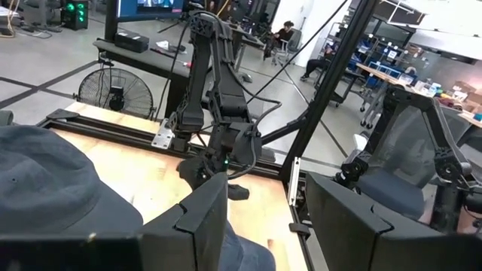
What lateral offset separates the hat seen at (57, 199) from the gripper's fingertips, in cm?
I'd say 21.1 cm to the left.
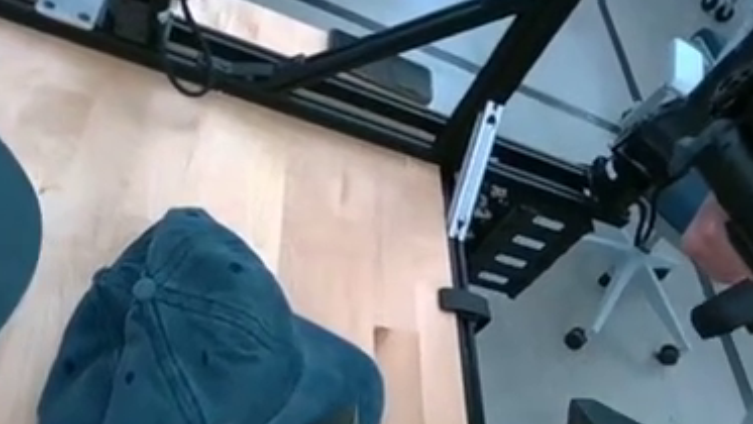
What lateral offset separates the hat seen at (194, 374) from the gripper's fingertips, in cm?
I'd say 14.7 cm to the left.
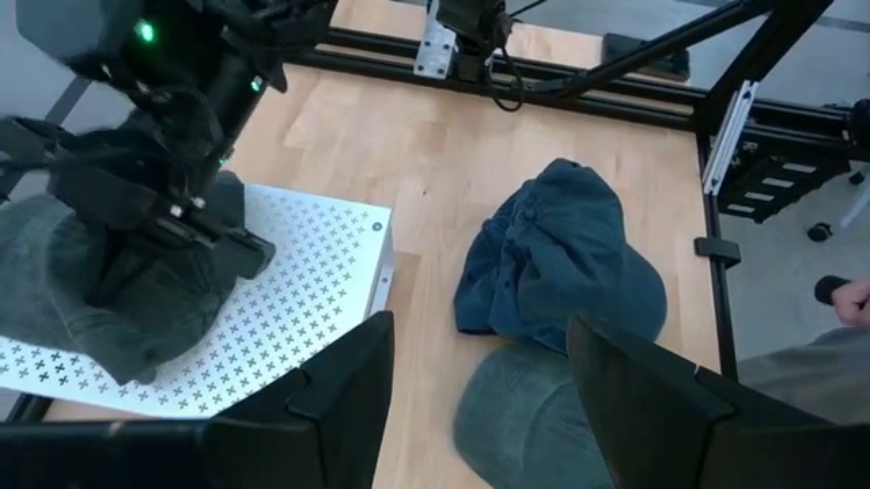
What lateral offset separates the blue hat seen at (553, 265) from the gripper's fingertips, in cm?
I'd say 10.0 cm to the right.
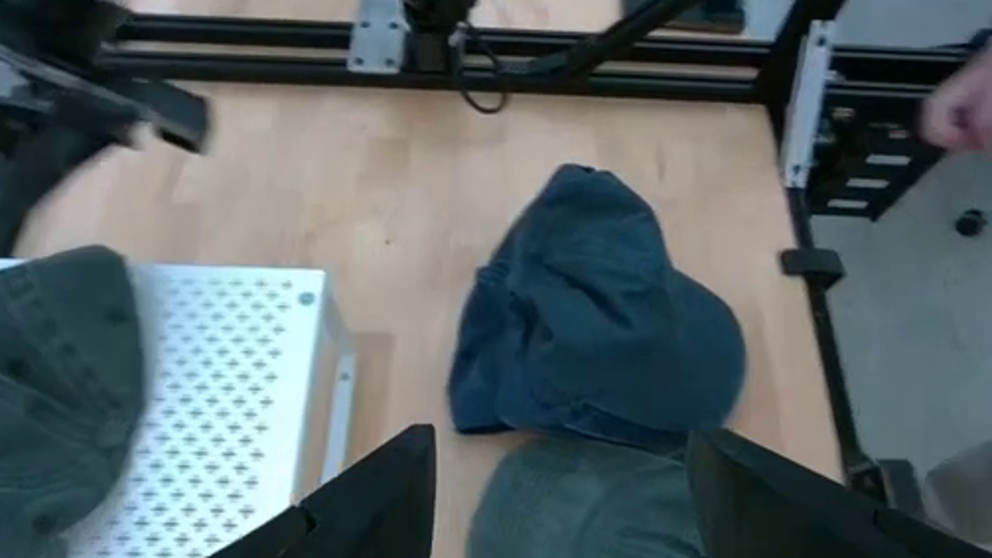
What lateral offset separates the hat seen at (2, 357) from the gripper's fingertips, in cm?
I'd say 27.9 cm to the left.
